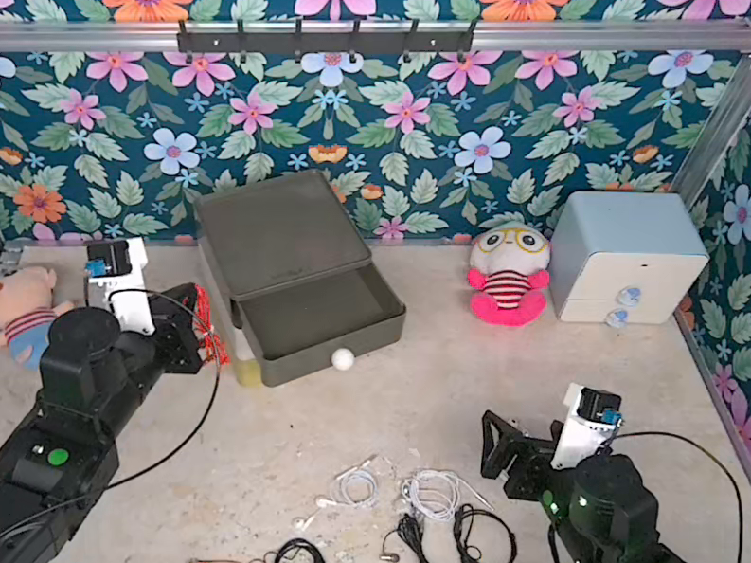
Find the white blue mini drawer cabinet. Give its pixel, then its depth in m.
(616, 259), 1.006 m
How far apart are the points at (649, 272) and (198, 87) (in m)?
0.720
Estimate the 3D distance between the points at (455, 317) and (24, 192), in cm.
75.8
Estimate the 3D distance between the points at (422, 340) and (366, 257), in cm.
24.6
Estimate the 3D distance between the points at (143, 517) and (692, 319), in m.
0.942
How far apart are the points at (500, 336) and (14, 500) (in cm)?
80.3
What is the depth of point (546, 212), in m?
1.219
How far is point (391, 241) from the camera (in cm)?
126.3
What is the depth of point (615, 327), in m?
1.099
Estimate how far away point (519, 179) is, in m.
1.170
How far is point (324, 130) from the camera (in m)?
1.091
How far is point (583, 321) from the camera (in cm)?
110.6
